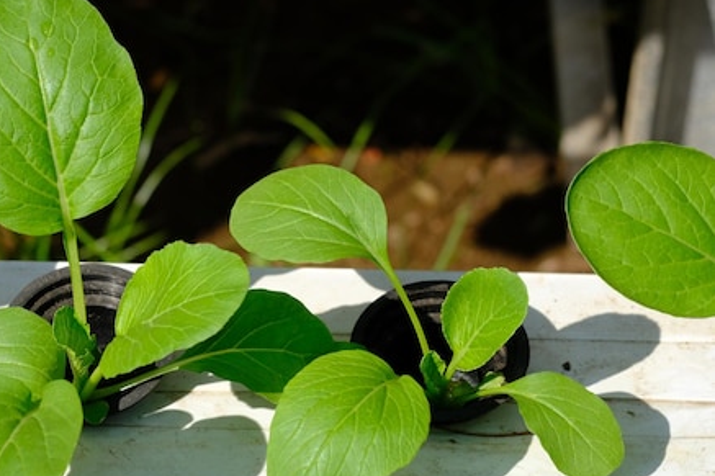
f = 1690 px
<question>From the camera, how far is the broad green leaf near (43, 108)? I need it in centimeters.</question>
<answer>The broad green leaf near (43, 108) sits about 49.4 centimeters away.</answer>
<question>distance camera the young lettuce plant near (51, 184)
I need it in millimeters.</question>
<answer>Maybe 503 millimeters.</answer>
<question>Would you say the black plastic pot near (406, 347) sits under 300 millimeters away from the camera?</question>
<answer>No.</answer>
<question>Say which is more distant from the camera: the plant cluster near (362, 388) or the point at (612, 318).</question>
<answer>The point at (612, 318) lies farther out.</answer>
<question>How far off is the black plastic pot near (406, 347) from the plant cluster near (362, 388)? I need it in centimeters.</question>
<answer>Straight line: 6.5 centimeters.</answer>
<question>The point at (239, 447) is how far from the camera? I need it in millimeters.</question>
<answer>About 499 millimeters from the camera.</answer>
